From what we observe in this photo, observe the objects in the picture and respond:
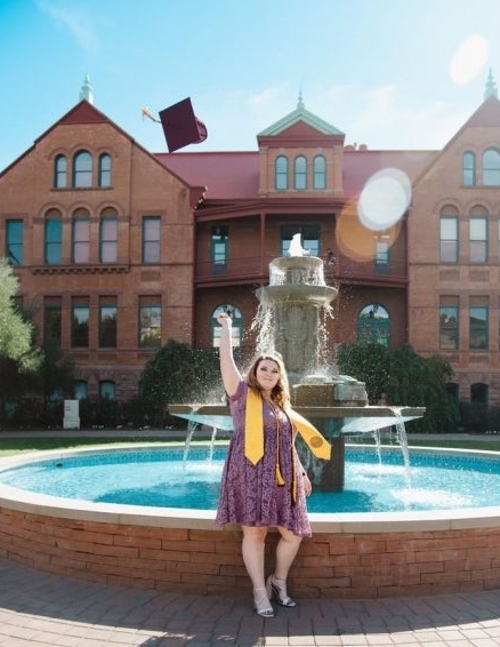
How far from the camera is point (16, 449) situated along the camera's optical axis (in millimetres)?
17035

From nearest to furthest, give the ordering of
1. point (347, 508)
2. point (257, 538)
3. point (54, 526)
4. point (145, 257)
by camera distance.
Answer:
point (257, 538)
point (54, 526)
point (347, 508)
point (145, 257)

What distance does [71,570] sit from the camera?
215 inches

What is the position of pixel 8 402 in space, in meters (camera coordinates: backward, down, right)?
(-27.34, 3.49, -10.60)

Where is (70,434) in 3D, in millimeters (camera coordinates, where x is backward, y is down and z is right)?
(-22704, 4074, -6575)

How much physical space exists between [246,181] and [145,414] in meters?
13.2

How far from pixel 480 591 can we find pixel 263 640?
83.0 inches

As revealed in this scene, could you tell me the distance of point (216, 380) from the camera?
2602 cm

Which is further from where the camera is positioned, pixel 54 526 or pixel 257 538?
pixel 54 526

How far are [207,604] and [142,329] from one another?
24720 millimetres

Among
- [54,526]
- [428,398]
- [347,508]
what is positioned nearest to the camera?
[54,526]

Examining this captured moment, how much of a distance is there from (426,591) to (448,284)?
2471cm

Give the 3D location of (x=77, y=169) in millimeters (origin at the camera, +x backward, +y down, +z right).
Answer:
(-30577, -7519, -8464)

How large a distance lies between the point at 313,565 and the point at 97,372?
2510 cm

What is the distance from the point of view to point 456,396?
90.3 feet

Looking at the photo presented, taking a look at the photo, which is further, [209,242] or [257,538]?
[209,242]

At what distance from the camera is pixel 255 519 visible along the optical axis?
451 cm

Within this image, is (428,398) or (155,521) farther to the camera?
(428,398)

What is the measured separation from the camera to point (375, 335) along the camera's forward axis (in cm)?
2870

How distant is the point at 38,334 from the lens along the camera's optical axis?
28.7 m

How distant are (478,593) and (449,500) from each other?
9.74ft

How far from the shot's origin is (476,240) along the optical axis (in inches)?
1126

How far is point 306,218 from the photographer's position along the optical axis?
29368mm
